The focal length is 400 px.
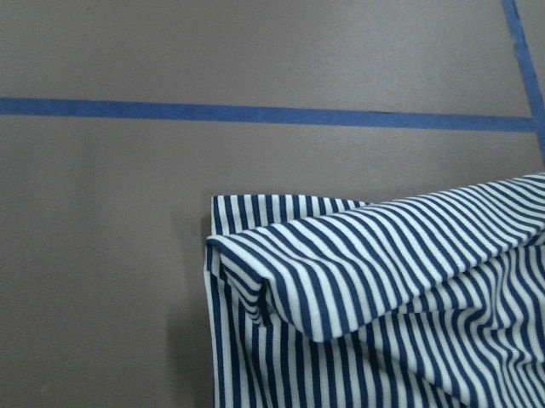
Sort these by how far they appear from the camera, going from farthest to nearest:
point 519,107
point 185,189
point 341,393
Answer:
point 519,107 → point 185,189 → point 341,393

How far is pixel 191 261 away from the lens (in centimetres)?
18.3

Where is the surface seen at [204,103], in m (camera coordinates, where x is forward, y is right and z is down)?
(0.208, -0.036, -0.054)

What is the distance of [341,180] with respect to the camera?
19.9 cm

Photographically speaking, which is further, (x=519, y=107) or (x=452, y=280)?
(x=519, y=107)

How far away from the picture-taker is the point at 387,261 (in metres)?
0.168

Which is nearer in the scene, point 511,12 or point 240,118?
point 240,118

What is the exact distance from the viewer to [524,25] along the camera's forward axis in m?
0.237

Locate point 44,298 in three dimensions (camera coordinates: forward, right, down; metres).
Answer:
(0.175, -0.101, 0.041)

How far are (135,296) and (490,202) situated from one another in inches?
6.94

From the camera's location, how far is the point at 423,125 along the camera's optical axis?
0.212 metres

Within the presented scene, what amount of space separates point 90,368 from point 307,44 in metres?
0.196

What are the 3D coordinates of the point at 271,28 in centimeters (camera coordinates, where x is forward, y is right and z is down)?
(22.5, -0.1, -10.1)

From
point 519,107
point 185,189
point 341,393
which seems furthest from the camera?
point 519,107

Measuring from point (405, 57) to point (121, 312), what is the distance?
20.0 centimetres

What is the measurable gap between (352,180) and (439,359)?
0.090m

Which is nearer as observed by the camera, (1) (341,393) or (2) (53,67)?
(1) (341,393)

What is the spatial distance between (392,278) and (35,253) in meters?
0.159

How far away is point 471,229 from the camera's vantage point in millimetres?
187

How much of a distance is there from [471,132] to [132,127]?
0.586ft

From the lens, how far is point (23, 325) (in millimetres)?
171

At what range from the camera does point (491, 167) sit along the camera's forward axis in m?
0.208

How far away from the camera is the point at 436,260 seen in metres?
0.174
